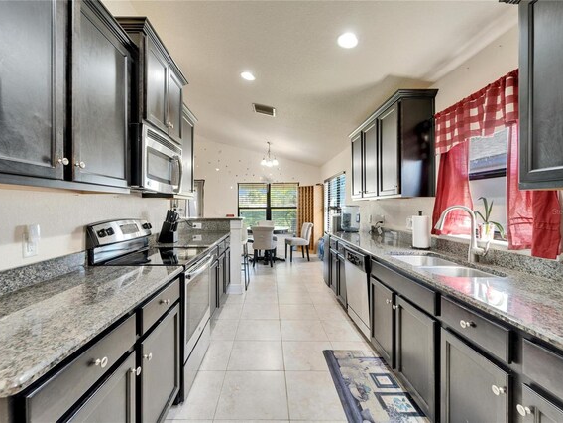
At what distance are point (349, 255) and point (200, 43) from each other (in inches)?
103

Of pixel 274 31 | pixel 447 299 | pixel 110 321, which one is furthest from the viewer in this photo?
pixel 274 31

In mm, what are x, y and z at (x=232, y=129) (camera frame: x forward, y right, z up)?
(5334, -1032, 1701)

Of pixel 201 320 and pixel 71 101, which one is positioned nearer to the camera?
pixel 71 101

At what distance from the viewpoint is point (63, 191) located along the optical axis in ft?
4.46

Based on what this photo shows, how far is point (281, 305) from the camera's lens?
3.44 metres

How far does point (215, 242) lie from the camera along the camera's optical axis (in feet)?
8.99

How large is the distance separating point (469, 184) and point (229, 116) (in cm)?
369

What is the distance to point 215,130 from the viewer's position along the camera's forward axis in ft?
18.9

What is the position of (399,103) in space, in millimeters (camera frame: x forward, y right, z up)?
(2397, 1068, 977)

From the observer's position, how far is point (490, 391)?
1.07 m

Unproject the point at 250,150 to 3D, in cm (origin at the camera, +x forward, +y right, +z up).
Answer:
(704, -87, 167)

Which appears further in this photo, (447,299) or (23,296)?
(447,299)

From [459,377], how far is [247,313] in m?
2.34

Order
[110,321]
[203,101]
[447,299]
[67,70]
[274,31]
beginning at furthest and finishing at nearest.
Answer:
[203,101] > [274,31] > [447,299] > [67,70] > [110,321]

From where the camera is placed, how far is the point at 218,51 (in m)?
2.50

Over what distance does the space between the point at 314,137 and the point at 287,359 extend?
3.52 metres

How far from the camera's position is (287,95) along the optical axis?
10.3 ft

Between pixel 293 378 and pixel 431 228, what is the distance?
5.73ft

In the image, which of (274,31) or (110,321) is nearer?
(110,321)

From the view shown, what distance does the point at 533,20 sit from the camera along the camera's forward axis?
118cm

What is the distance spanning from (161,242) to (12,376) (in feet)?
7.11

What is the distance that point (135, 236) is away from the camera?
79.1 inches
